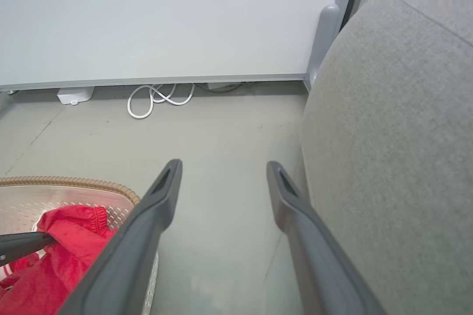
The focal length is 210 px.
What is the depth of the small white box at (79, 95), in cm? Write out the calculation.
Physical span ≈ 9.9 cm
Edge pixels: (58, 97), (92, 95)
Span in the image = sqrt((92 - 58)^2 + (97 - 95)^2) = 34 px
Distance from the camera = focal length * physical span / span in the image = 210 * 9.9 / 34 = 61.1 cm
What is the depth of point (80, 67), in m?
0.57
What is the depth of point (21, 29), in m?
0.49
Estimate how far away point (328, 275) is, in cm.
5.5
